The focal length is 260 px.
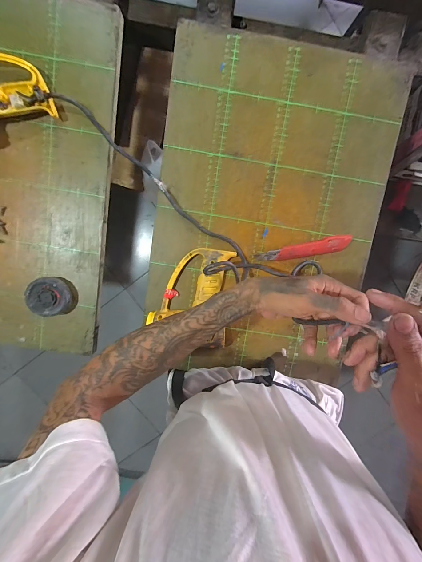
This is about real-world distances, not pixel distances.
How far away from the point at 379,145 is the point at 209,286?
393 millimetres

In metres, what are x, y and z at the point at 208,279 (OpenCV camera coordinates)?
(-0.003, -0.001, 0.471)

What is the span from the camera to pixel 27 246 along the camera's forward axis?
49.8 centimetres

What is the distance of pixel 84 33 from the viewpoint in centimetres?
46.2

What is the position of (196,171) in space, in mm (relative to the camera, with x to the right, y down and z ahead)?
(-24, -193, 472)

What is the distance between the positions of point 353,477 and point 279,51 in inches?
23.92

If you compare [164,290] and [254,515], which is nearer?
[254,515]

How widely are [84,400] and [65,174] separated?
384 mm

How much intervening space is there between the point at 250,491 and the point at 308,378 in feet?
1.136

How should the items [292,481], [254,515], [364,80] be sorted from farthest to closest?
1. [364,80]
2. [292,481]
3. [254,515]

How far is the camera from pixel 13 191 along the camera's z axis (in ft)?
1.608

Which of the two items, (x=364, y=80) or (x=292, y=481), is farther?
(x=364, y=80)

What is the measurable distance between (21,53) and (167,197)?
1.066ft

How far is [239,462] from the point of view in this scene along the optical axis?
236mm

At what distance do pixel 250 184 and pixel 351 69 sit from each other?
24.8 cm

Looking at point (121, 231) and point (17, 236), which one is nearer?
point (17, 236)

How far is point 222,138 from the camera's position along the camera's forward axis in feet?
1.513

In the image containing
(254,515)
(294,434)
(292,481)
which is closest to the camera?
(254,515)

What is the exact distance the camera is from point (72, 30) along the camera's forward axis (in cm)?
46.2

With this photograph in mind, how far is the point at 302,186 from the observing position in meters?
0.466

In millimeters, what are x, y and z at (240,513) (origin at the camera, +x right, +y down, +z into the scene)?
(23, 176, 189)

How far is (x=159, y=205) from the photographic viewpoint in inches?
18.52

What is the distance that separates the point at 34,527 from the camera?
0.181 metres
